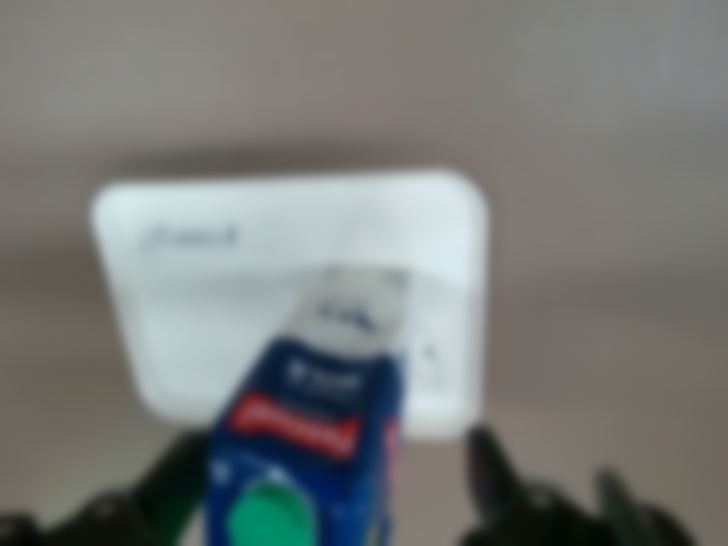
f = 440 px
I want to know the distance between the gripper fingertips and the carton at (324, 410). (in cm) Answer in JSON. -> {"value_cm": 3}
